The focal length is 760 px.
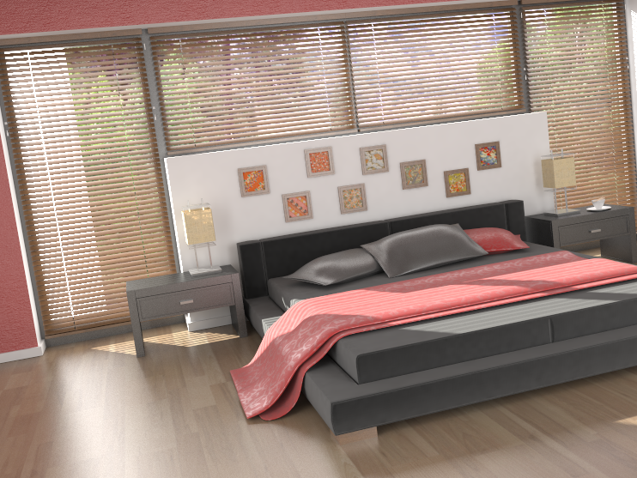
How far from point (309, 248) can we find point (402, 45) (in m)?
1.76

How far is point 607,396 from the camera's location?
319 centimetres

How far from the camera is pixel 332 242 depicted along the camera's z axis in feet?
17.4

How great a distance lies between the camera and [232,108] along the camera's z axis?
18.3 feet

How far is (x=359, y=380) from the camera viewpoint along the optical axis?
3203 millimetres

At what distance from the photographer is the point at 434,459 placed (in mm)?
2823

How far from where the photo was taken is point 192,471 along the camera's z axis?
9.90ft

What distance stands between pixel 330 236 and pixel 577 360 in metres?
2.34

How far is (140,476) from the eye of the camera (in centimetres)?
304

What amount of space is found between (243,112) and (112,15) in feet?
3.62

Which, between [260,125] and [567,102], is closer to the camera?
[260,125]

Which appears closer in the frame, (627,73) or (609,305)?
(609,305)

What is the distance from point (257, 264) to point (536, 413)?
2523mm

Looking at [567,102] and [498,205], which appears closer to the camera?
[498,205]

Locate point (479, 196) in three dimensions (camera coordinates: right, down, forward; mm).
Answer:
(1227, -321, 5749)

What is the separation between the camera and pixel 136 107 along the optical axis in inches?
210

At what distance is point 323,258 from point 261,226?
0.71 meters

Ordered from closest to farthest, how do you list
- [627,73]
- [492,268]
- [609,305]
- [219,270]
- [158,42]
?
[609,305] < [492,268] < [219,270] < [158,42] < [627,73]

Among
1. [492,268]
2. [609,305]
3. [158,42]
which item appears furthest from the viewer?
[158,42]

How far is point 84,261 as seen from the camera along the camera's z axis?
5375mm

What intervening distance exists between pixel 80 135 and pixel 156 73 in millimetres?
675

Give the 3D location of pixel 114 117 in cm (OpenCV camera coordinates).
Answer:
(-142, -85, 538)

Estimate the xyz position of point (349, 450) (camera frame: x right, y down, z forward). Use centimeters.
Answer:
(12, 83, 300)
